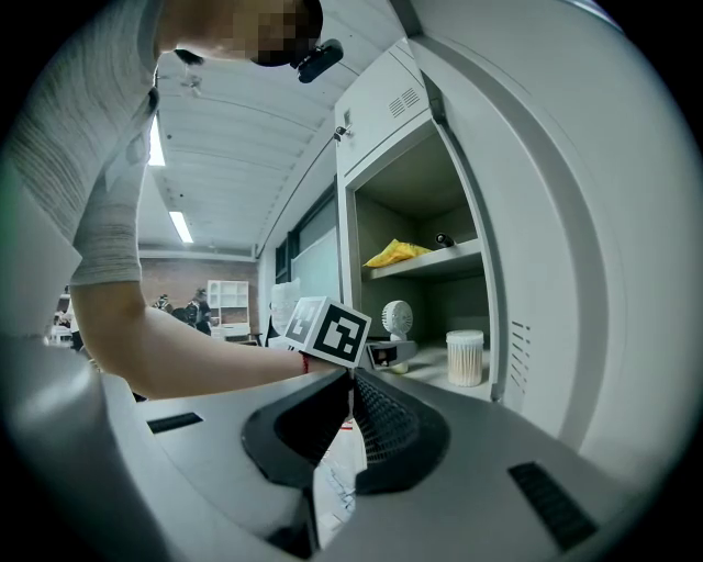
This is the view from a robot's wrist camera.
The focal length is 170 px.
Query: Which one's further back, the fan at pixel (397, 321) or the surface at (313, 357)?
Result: the fan at pixel (397, 321)
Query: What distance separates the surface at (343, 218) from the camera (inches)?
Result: around 14.6 inches
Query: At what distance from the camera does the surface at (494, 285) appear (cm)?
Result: around 14.5 centimetres
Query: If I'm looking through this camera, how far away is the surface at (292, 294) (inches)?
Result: around 55.5 inches
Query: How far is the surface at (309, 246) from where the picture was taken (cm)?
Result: around 250.3 centimetres
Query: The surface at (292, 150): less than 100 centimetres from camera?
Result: no
